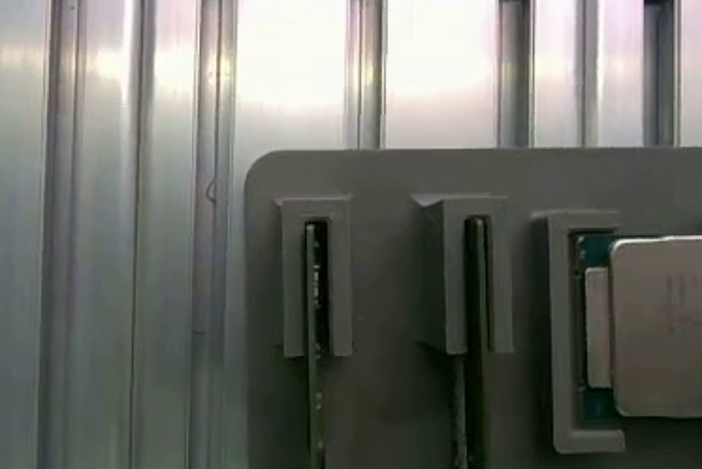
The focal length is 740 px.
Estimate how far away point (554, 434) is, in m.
0.178
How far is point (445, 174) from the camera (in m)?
0.190
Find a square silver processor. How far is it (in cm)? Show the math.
Pixel: (686, 292)
Opposite edges: (689, 238), (689, 417)
Size in pixels = 417 - 238 = 179 px
True size ≈ 4.3 cm
Distance from the camera = focal length · true size / size in pixels = 740 · 4.3 / 179 = 17.8 cm
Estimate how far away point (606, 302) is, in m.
0.177
